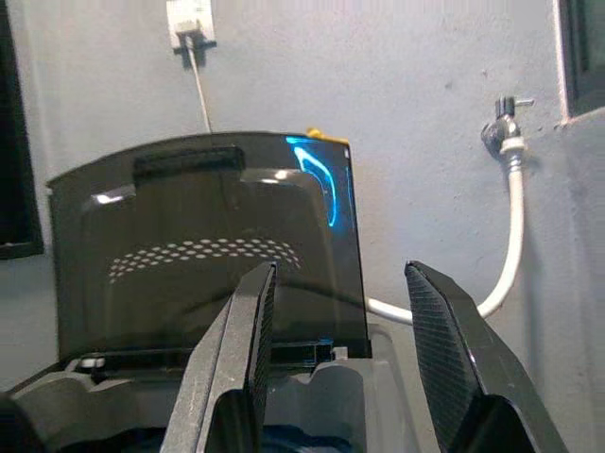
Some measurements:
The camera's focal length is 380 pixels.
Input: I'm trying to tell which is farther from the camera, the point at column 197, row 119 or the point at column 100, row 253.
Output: The point at column 197, row 119.
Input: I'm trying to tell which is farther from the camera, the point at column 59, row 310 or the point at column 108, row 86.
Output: The point at column 108, row 86.
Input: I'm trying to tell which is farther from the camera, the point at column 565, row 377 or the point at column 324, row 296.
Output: The point at column 565, row 377.
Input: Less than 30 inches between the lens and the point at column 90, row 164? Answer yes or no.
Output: Yes.
